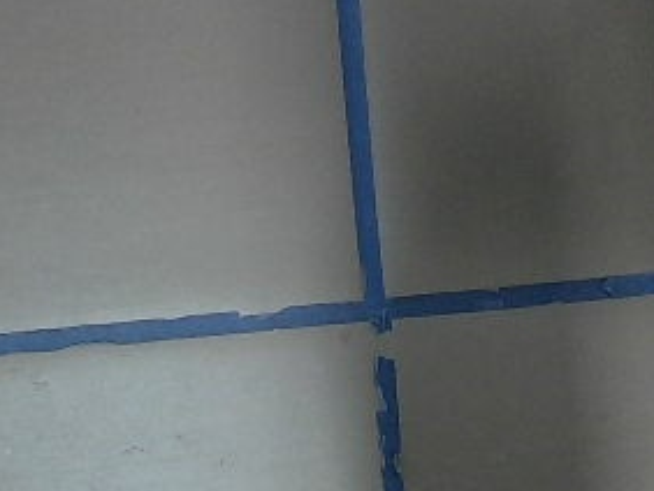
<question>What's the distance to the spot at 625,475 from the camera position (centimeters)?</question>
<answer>49.0 cm</answer>
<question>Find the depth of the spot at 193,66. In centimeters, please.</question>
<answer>47.7 cm</answer>
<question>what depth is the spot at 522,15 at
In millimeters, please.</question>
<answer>480 mm</answer>
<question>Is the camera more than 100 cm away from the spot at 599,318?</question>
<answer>No</answer>
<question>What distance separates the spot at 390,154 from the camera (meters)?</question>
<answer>0.481 m</answer>
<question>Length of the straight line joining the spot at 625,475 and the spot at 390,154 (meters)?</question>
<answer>0.182 m</answer>
